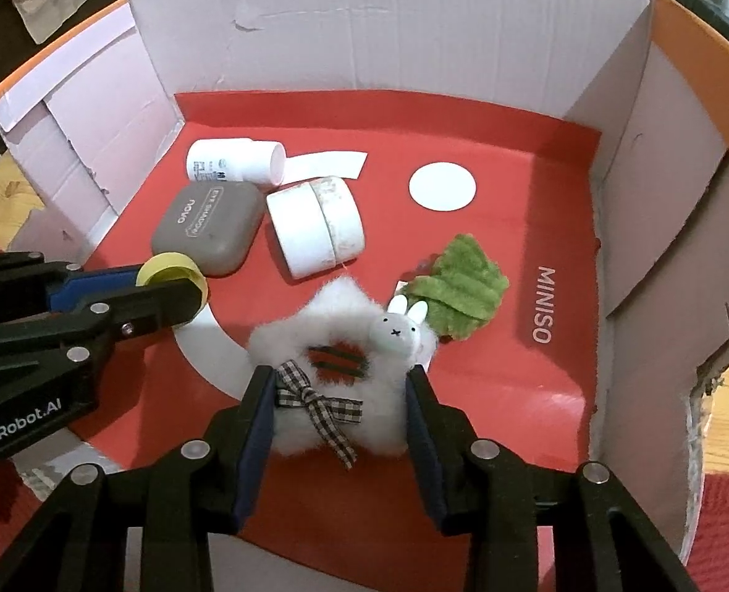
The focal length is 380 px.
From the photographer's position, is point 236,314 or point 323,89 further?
point 323,89

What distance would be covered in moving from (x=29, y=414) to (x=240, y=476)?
0.06m

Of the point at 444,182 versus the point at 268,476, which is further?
the point at 444,182

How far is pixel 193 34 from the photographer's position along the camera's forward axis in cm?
16.5

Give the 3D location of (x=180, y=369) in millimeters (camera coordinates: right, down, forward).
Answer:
(-74, 31, 140)

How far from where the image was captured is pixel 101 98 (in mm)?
157

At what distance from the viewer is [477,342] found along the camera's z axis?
0.14m

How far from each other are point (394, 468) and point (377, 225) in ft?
0.34

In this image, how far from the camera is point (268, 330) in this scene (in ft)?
0.42

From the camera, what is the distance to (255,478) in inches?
3.21

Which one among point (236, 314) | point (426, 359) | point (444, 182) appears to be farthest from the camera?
point (444, 182)

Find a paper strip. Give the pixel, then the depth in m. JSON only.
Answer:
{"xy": [327, 167], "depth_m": 0.192}

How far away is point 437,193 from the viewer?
174 mm

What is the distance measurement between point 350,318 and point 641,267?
0.11m

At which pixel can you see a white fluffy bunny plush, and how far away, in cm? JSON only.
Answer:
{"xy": [339, 343], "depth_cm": 12.5}

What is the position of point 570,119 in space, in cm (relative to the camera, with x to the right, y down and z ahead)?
(10.2, -8.4, 15.2)

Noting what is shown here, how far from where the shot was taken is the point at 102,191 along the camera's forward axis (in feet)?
0.60

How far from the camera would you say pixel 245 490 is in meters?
0.07

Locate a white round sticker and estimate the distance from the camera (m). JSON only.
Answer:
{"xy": [442, 186], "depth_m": 0.176}

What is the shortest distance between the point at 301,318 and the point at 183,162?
0.495ft
